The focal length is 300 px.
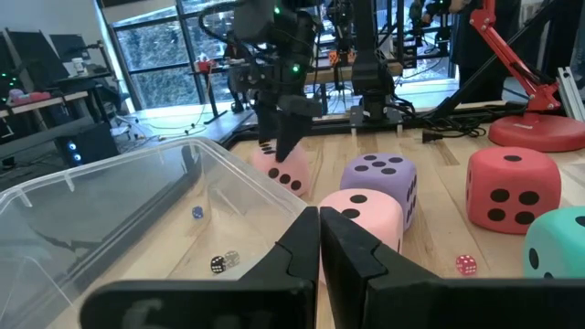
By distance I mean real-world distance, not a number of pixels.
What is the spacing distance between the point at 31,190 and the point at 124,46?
5847mm

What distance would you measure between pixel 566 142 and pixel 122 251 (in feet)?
2.342

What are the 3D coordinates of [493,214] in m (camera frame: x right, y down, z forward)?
(0.226, 0.053, 0.334)

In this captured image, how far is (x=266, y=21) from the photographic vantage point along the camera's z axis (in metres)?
0.350

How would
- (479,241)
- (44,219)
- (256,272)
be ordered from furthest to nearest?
(479,241) → (44,219) → (256,272)

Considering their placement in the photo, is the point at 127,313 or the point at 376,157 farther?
the point at 376,157

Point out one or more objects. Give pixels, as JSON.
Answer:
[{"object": "clear tub", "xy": [111, 210]}]

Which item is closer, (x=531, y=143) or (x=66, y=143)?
(x=531, y=143)

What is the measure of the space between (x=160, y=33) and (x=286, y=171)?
540.8 centimetres

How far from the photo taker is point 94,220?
1.035 ft

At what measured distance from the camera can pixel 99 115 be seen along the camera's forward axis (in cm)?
356.8

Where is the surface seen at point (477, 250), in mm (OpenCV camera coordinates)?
(199, 91, 319)

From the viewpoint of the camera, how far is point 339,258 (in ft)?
0.253

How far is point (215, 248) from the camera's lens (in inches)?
15.31

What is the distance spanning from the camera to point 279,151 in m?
0.430

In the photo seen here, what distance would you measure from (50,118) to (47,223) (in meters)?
4.043

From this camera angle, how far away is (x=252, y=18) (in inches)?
14.17

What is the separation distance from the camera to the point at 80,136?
3.163 metres
